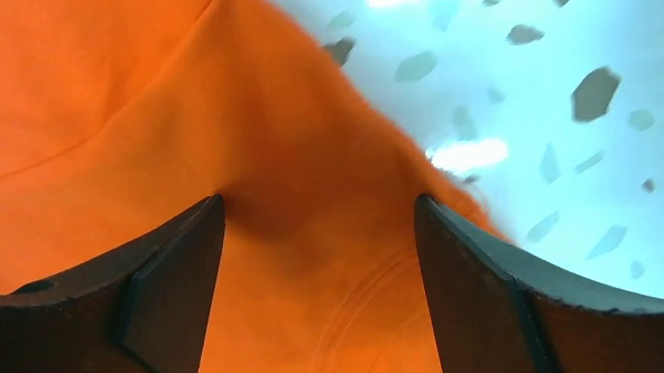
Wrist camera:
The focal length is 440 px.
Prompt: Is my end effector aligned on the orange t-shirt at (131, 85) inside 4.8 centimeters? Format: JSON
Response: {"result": false}

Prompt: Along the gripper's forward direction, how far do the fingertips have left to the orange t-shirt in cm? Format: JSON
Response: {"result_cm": 2.8}

